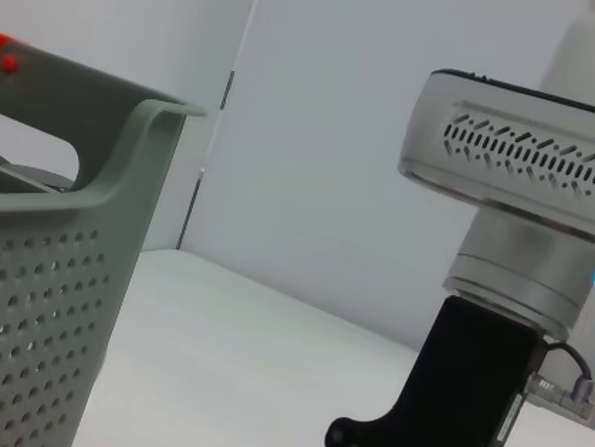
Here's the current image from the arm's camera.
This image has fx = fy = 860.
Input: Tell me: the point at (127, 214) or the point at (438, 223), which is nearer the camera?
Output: The point at (127, 214)
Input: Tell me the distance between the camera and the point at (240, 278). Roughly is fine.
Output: 93 cm
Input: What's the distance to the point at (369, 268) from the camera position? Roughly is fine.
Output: 91 cm
